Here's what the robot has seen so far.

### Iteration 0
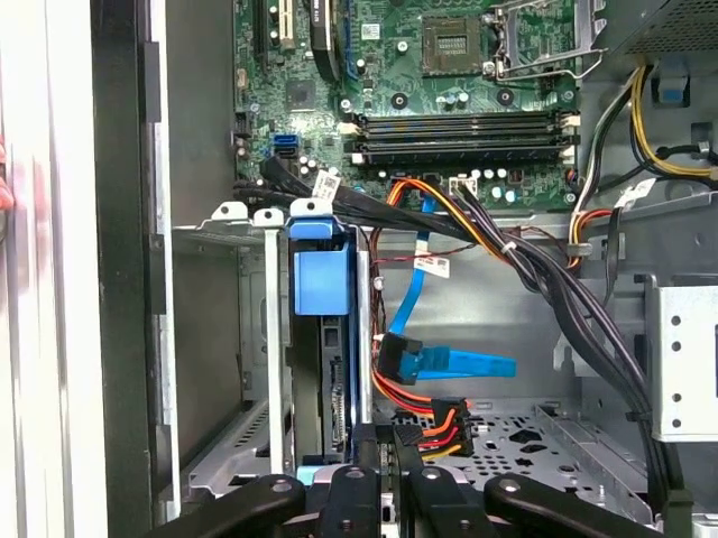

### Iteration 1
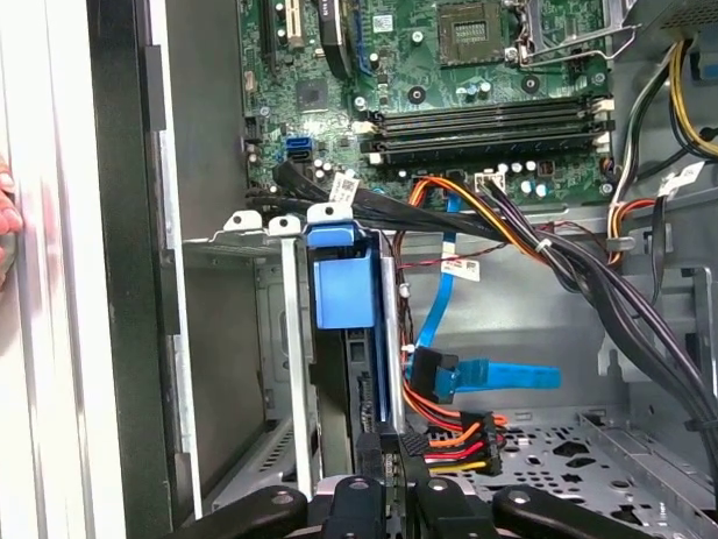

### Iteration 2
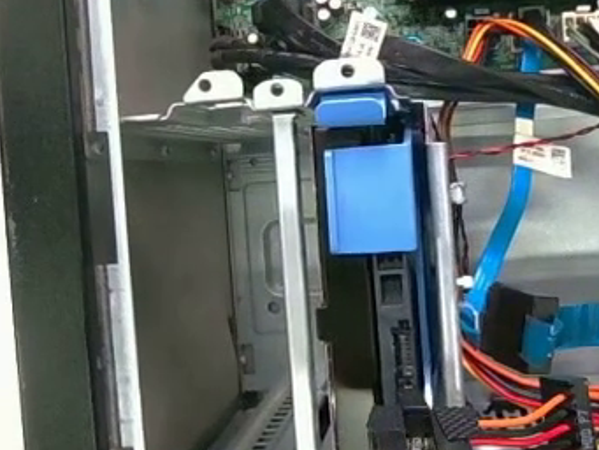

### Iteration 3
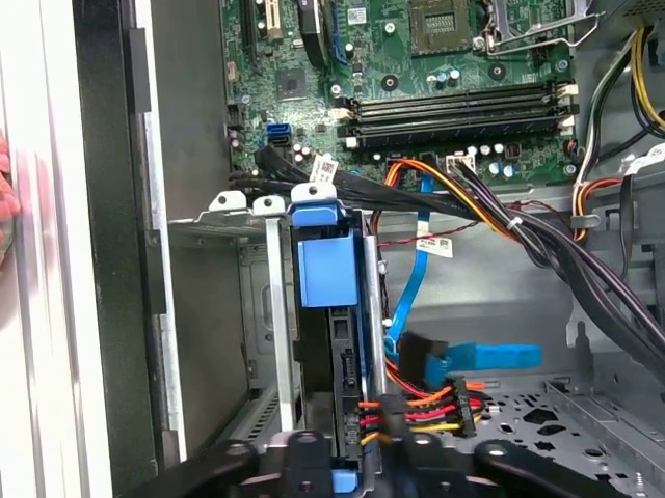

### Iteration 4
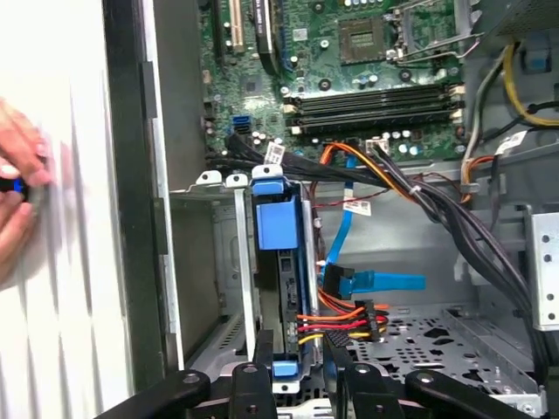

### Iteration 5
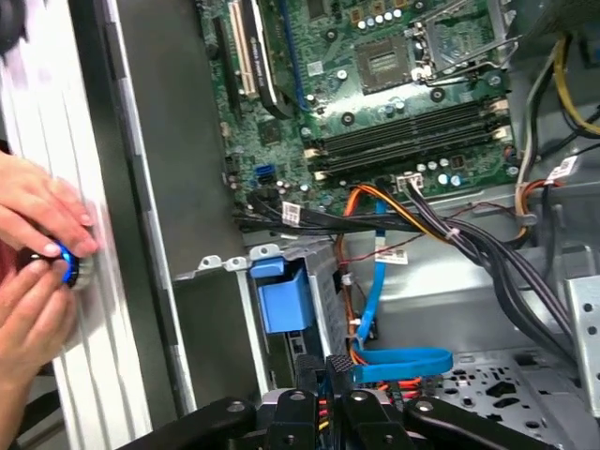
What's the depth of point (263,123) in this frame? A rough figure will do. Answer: 0.34 metres
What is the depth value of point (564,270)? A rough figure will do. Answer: 0.23 metres
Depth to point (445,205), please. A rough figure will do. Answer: 0.31 metres
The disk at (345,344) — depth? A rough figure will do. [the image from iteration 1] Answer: 0.18 metres
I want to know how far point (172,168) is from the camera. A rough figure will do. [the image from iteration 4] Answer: 0.24 metres
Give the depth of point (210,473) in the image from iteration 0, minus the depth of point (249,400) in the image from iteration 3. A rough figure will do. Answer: -0.10 metres
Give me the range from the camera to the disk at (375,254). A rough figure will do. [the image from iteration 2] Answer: 0.18 metres
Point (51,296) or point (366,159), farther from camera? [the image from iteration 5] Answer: point (51,296)
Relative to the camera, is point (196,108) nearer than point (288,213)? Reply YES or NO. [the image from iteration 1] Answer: YES
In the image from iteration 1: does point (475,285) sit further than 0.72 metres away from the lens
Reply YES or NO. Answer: NO
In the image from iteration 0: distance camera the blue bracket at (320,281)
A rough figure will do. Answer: 0.18 metres
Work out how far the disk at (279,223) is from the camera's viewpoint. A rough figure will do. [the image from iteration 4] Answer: 0.20 metres
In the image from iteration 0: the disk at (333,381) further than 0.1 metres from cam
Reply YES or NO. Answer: YES
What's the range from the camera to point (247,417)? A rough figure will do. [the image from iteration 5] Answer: 0.11 metres
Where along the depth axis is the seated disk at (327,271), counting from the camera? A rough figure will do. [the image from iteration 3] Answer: 0.16 metres
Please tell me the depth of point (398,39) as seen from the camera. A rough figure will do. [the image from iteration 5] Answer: 0.31 metres
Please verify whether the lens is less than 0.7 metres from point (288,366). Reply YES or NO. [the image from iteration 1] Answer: YES
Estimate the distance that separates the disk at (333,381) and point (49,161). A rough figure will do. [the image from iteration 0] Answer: 0.32 metres
